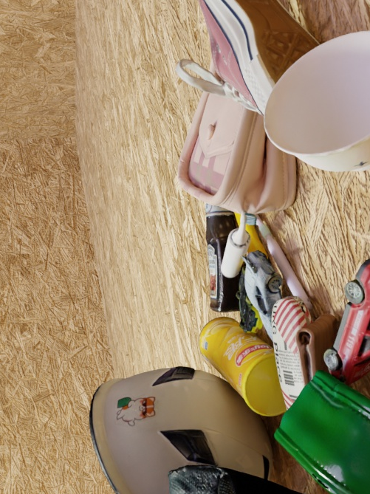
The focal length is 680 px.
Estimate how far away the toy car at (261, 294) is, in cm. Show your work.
Opposite edges: (243, 258), (272, 337)
Actual span across the view ≈ 9.7 cm
Span in the image = √((272 − 243)² + (337 − 258)²) = 84 px
Distance = focal length × actual span / span in the image = 680 × 9.7 / 84 = 78.5 cm
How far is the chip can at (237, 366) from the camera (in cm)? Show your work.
Opposite edges: (207, 322), (285, 409)
Actual span across the view ≈ 14.6 cm
Span in the image = √((285 − 207)² + (409 − 322)²) = 117 px
Distance = focal length × actual span / span in the image = 680 × 14.6 / 117 = 84.9 cm
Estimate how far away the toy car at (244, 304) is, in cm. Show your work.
Opposite edges: (241, 270), (259, 331)
Actual span across the view ≈ 8.0 cm
Span in the image = √((259 − 241)² + (331 − 270)²) = 64 px
Distance = focal length × actual span / span in the image = 680 × 8.0 / 64 = 85.0 cm
